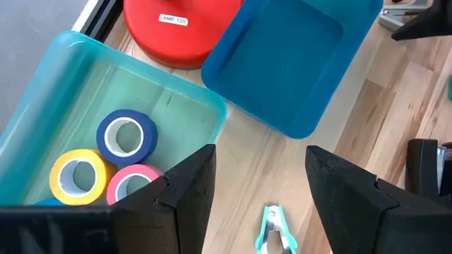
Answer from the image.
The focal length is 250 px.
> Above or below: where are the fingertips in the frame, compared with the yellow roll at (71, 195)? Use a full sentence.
In the frame, the fingertips are above the yellow roll at (71, 195).
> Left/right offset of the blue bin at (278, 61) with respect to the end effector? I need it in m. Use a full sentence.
The left/right displacement of the blue bin at (278, 61) relative to the tool tip is 0.038 m to the right.
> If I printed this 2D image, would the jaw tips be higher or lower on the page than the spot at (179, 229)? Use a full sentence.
In the 2D image, the jaw tips appear higher than the spot at (179, 229).
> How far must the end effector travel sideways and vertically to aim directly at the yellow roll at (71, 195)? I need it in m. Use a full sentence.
In the wrist camera view, aligning the jaws with the yellow roll at (71, 195) takes a move of 0.192 m to the left and 0.114 m down.
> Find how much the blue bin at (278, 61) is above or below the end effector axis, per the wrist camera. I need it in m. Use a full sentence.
In the gripper frame, the vertical correction needed to align with the blue bin at (278, 61) is 0.014 m up.
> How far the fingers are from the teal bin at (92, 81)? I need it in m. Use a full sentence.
The gap from the gripper tips to the teal bin at (92, 81) is around 0.279 m.
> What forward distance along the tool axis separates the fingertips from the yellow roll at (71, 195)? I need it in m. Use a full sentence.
Only counting the approach direction, the yellow roll at (71, 195) is forward of the fingertip plane by 0.124 m.
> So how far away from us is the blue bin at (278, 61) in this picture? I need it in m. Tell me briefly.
The blue bin at (278, 61) sits 0.317 m from the camera.
